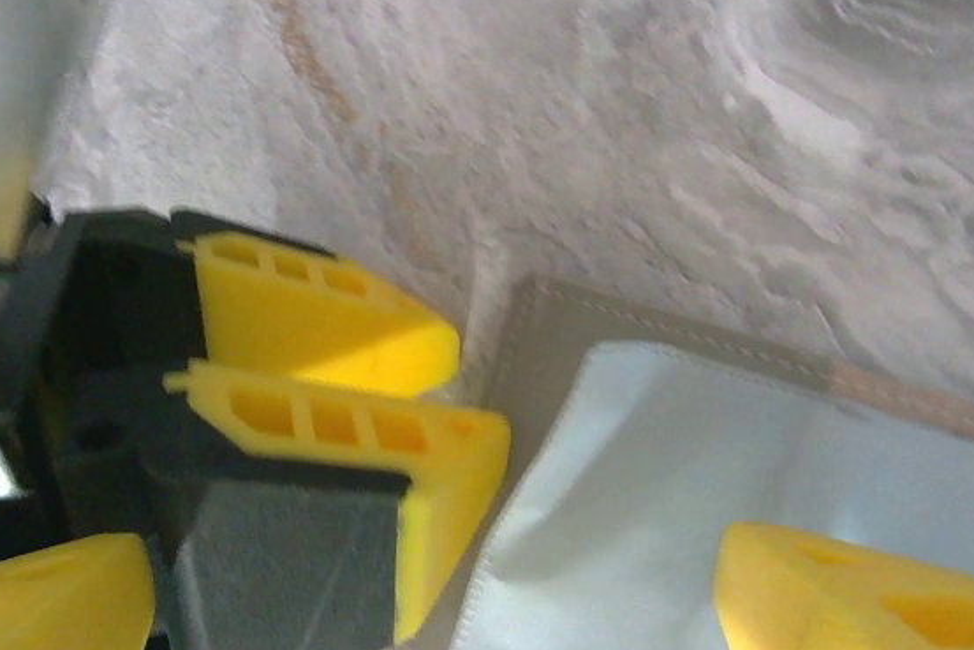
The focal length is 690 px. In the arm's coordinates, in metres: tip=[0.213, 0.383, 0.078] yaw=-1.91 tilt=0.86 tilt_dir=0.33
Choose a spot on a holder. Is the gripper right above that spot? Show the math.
Holder: pixel (687, 564)
Going straight down, the gripper lands at: (560, 527)
Gap right in the image ~ 0.019 m
Gap up in the image ~ -0.006 m
Image right, in the arm's axes = (cos(yaw), sin(yaw)) = (cos(-1.91), sin(-1.91)) = (-0.333, -0.943)
Image up, in the arm's axes = (-sin(yaw), cos(yaw)) = (0.943, -0.333)
Move = gap right * image right + gap up * image up = 0.019 * (-0.333, -0.943) + (-0.006) * (0.943, -0.333) = (-0.012, -0.016) m
New position = tip + move = (0.213, 0.383) + (-0.012, -0.016) = (0.201, 0.367) m
Distance to move = sqrt((-0.012)**2 + (-0.016)**2) = 0.02000 m
Lined up (within 0.02 m)? 0.02000 >= 0.02, so no
